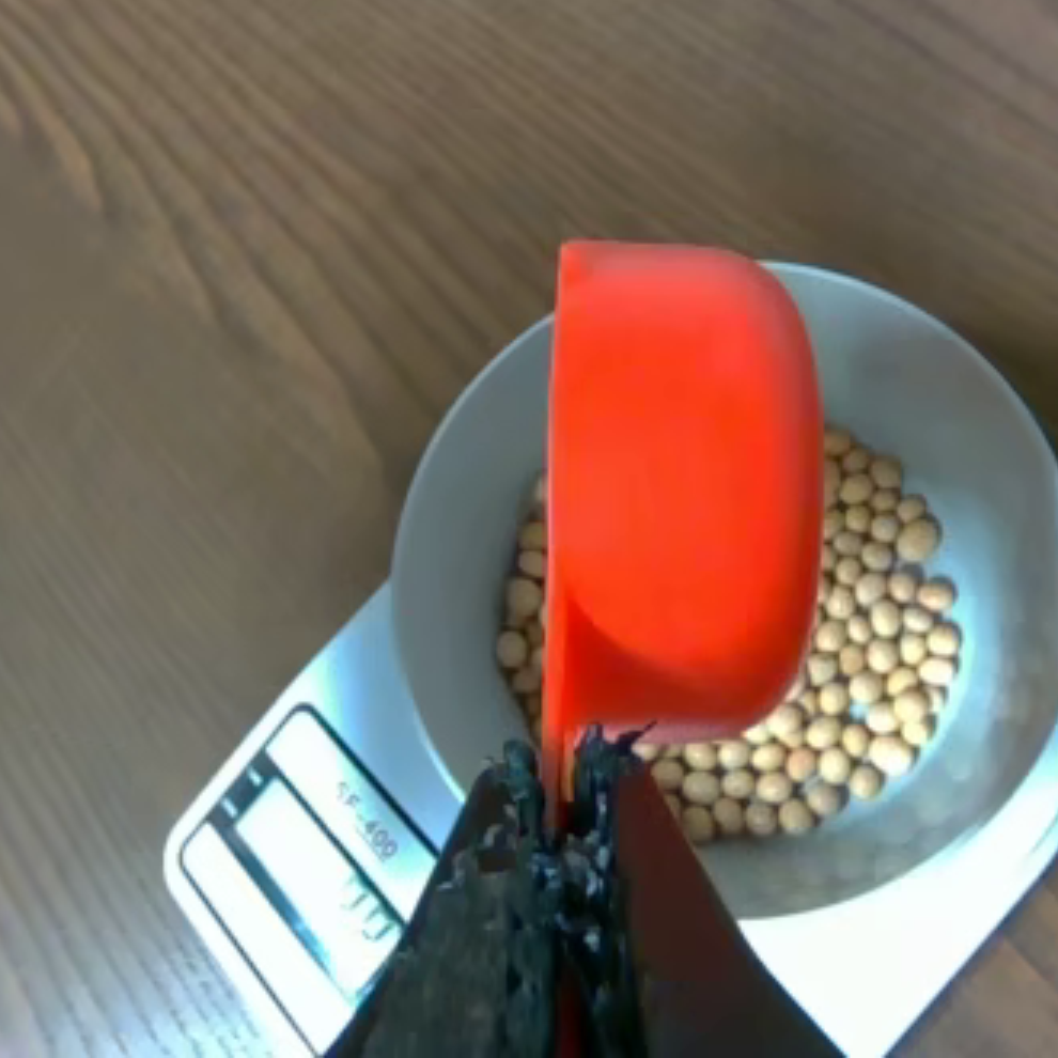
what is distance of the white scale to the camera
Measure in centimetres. Roughly 25.5 cm
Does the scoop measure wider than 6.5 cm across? Nope
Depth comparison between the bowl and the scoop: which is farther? The bowl
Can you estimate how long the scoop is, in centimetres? Roughly 5.2 cm
